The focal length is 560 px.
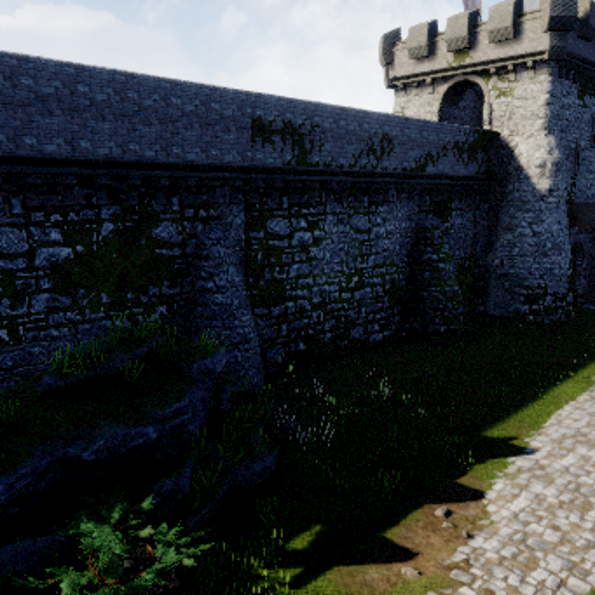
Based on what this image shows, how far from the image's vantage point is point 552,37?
28.7 metres

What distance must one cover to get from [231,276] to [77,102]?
7233 mm

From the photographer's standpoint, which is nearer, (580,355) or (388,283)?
(580,355)

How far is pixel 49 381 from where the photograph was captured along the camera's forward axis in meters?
11.7

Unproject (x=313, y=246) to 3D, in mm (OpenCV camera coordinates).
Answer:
(573, -2144, 22764)

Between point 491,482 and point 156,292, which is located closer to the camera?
point 491,482

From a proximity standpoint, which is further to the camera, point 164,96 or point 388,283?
point 388,283

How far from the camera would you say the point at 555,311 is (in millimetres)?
31232

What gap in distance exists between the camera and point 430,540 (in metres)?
11.6

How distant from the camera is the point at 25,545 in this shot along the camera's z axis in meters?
9.34

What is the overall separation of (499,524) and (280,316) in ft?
38.4

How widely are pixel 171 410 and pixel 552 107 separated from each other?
2729 cm

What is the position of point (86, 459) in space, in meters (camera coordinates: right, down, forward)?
(-3.95, 2.98, 10.32)

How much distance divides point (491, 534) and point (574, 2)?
27.4 metres

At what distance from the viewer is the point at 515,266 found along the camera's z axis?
31455 millimetres

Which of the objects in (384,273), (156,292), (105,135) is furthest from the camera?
(384,273)

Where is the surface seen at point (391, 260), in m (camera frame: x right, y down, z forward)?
(4.38, -1.84, 26.81)

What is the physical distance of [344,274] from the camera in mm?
24439

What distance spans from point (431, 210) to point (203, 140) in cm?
1485

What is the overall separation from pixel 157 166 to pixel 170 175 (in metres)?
0.52

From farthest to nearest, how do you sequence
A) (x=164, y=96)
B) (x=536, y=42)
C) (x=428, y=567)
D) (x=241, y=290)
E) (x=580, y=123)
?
(x=580, y=123) → (x=536, y=42) → (x=241, y=290) → (x=164, y=96) → (x=428, y=567)

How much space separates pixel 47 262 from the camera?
49.5 feet

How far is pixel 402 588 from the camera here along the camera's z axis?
10.0 metres
